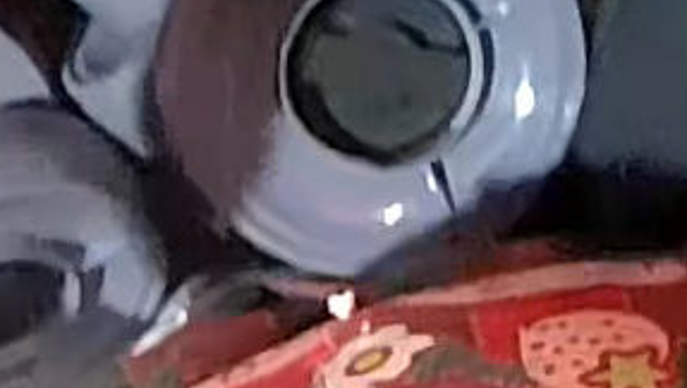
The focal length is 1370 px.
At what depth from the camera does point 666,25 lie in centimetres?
41.2

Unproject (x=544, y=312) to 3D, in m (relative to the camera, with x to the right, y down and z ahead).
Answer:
(0.048, 0.028, 0.325)

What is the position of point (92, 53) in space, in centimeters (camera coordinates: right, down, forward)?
(-10.7, -6.0, 60.2)

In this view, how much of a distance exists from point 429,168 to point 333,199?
3.8cm

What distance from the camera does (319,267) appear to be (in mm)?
506

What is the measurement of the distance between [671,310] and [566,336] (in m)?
0.027

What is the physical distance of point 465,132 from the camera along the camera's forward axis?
20.14 inches

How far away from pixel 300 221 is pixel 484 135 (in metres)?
0.075

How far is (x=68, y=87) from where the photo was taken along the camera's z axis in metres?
0.594

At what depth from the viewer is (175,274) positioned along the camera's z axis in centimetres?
63.6

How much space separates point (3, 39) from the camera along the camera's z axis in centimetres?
59.4

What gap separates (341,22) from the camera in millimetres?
508

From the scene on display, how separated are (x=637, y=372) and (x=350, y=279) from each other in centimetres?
21.5

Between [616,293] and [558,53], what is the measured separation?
0.637 ft

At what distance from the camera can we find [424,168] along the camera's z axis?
512mm

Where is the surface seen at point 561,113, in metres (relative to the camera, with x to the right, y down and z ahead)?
(0.081, -0.030, 0.505)

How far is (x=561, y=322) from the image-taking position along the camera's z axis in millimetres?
320
